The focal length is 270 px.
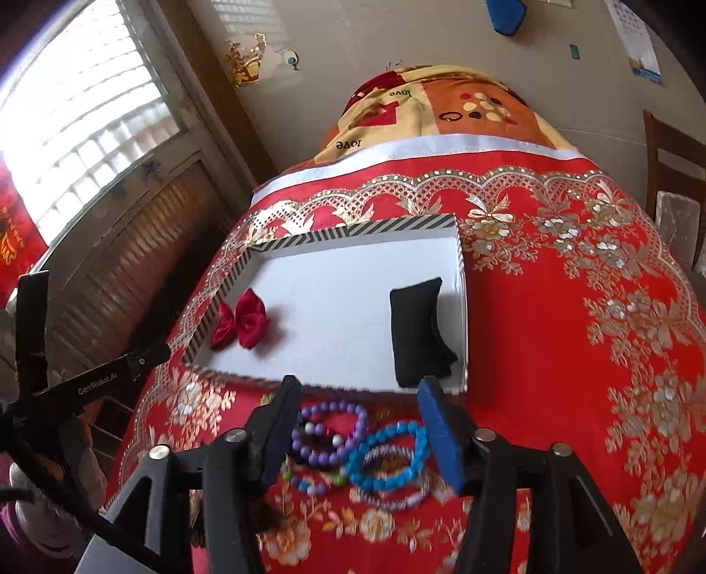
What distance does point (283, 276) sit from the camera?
393 mm

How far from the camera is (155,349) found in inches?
7.40

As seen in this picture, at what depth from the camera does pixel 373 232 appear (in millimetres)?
355

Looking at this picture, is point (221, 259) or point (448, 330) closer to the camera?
point (448, 330)

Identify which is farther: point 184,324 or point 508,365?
point 184,324

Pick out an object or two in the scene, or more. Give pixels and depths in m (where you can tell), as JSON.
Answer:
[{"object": "red bow", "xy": [241, 320], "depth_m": 0.329}, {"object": "blue bead bracelet", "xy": [388, 457]}, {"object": "black cushion", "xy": [419, 334], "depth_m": 0.220}, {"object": "purple bead bracelet", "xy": [331, 435]}]

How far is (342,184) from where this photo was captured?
45.8 cm

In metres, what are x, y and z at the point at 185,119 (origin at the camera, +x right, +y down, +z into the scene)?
(-0.474, -0.542, 0.505)

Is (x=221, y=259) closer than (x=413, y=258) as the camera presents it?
No

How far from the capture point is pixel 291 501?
193 millimetres

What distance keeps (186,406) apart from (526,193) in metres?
0.578

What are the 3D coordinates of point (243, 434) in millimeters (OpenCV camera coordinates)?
(-34, 37, 72)

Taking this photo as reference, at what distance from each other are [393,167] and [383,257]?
0.196m

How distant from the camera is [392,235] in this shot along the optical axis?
1.153 ft

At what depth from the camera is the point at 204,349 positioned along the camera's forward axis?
33.4 centimetres

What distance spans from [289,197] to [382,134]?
0.226 m

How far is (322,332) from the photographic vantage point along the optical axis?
11.81 inches

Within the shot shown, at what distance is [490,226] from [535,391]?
23.2 centimetres
